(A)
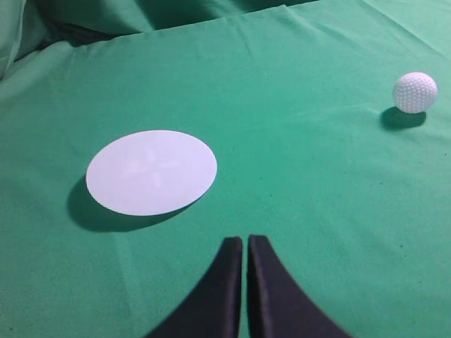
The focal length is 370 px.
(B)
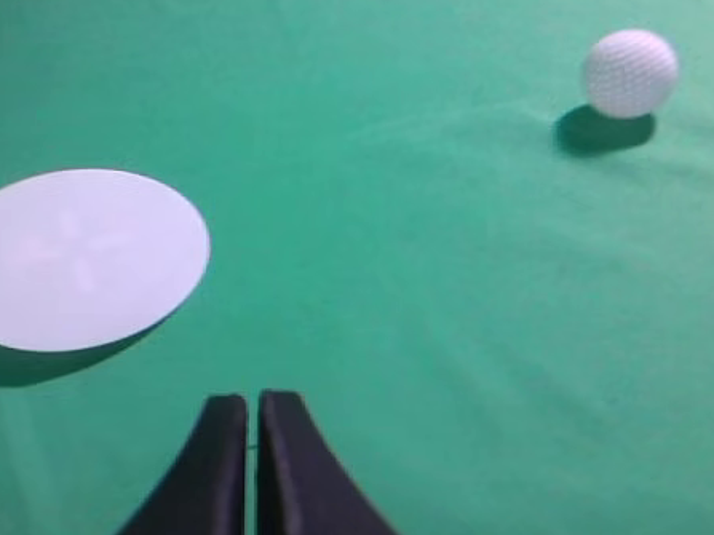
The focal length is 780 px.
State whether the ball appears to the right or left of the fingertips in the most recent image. Right.
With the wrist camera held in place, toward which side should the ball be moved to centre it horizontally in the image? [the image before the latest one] Left.
